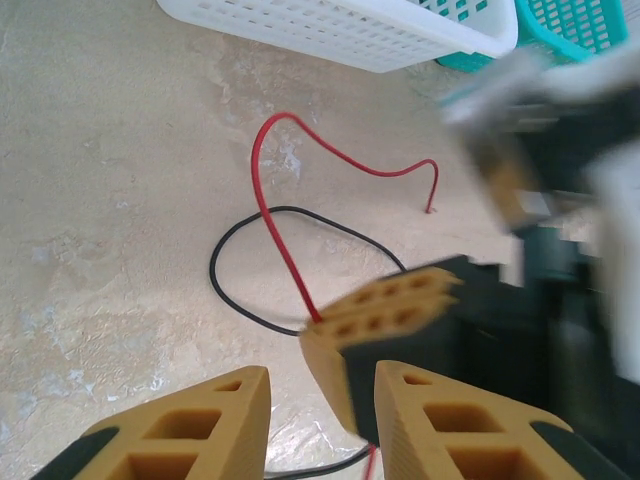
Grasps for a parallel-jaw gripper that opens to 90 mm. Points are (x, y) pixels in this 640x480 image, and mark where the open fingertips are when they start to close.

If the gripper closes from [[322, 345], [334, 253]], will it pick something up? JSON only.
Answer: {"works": false, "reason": "misses"}

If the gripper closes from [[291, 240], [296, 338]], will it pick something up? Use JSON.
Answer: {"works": true}

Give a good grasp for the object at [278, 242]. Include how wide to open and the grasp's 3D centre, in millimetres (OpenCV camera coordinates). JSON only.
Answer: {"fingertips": [[281, 193], [286, 322]], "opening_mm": 79, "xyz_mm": [-20, 11, 239]}

